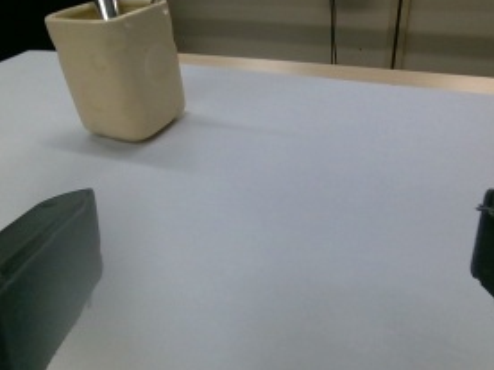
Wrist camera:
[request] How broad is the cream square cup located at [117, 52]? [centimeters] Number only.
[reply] 10
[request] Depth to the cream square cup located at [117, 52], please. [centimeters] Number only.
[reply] 30
